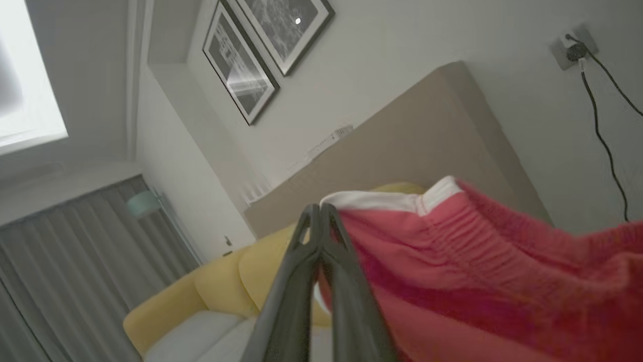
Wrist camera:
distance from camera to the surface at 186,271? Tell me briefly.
3.2m, roughly.

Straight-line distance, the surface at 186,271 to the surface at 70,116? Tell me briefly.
Around 2.1m, point to point.

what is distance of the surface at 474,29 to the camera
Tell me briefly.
Somewhere near 0.8m.

